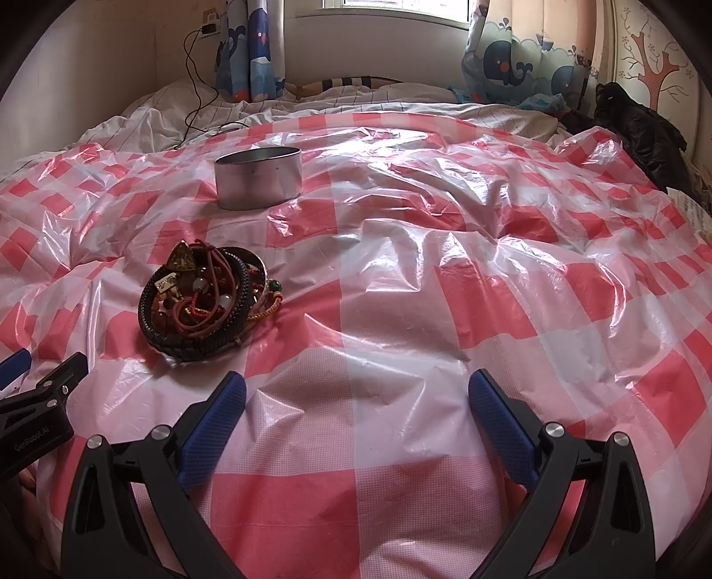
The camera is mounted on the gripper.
1. How long would a straight line from the round metal tin seen at column 258, row 178 to the red-and-white checked plastic sheet seen at column 401, row 312 be (mm)? Answer in JSON.
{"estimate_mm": 192}
2. Say how far pixel column 573, row 223 is from pixel column 374, row 109. (in mm) Answer in JSON.
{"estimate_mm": 585}
3. How far is the red-and-white checked plastic sheet seen at column 401, row 312 from where the picture was taken (mm)? Answer in JSON.
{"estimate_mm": 133}
4. What's the range from the camera to the round metal tin seen at column 258, row 178 (mm)? Answer in JSON.
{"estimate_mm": 229}
5. Assess if pixel column 374, row 109 is at a larger distance from the camera than pixel column 218, row 343. Answer in JSON.
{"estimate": true}
6. Looking at this photo, what's the depth of pixel column 344, row 488 (mm)? Answer in JSON.
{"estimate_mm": 76}
7. camera-to-pixel column 276, row 119 minus camera-to-pixel column 573, row 223 (mm)? Answer in JSON.
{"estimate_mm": 390}
8. I'd like to know which is nearer the camera: pixel column 279, row 131 or pixel column 564, row 368. Answer in JSON.
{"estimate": "pixel column 564, row 368"}
